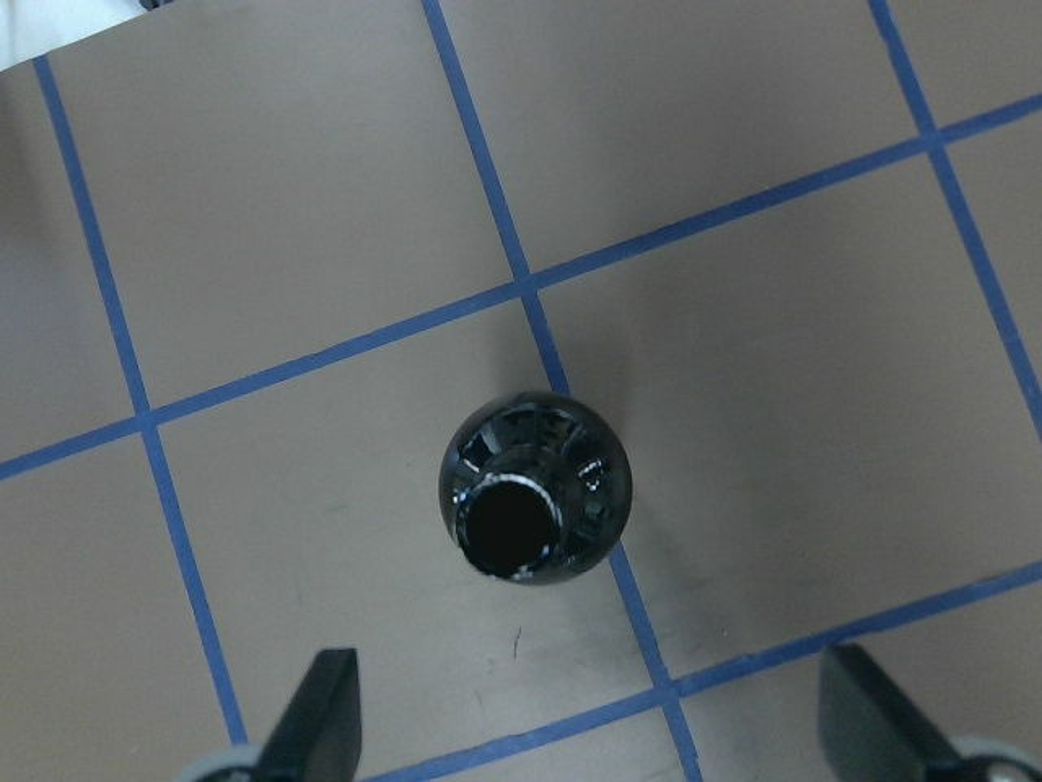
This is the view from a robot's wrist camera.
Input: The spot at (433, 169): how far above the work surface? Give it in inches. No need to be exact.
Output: 0
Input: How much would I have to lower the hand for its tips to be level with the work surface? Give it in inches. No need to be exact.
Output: 11
